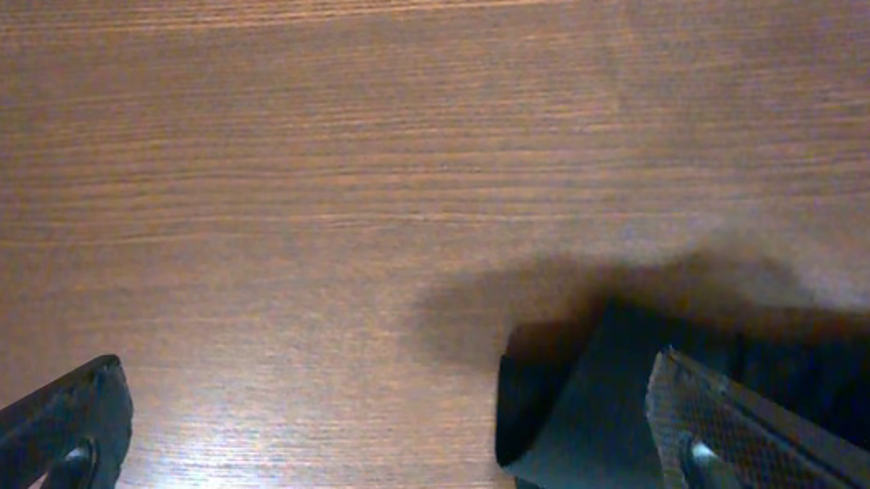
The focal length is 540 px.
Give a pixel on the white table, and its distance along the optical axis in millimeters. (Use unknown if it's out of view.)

unknown

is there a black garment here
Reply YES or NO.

YES

